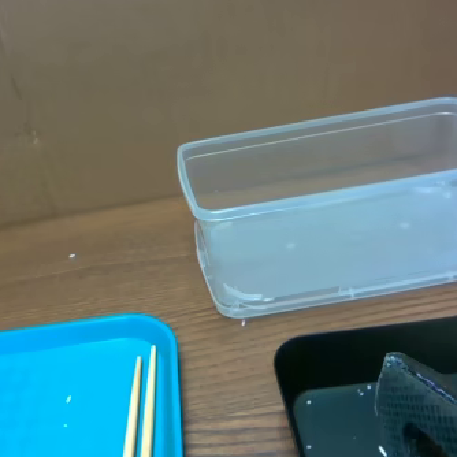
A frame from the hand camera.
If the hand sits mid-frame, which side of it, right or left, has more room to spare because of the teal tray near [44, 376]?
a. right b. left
a. right
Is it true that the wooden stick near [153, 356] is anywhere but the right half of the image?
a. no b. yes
b. yes
